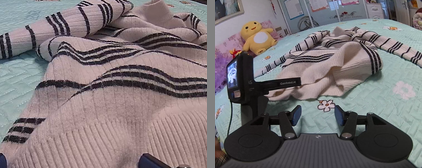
the surface at 162,86/the surface at 46,5 farther from lens: The surface at 46,5
farther from lens, the surface at 138,75 or the surface at 64,150: The surface at 138,75
the surface at 196,129 / the surface at 138,75 distance: 6.4 centimetres
nearer to lens (the surface at 177,68 / the surface at 196,129): The surface at 196,129
sensor-to-surface at 44,100 distance: 15.8 centimetres
the surface at 64,150 → the surface at 162,86 length: 10.2 centimetres
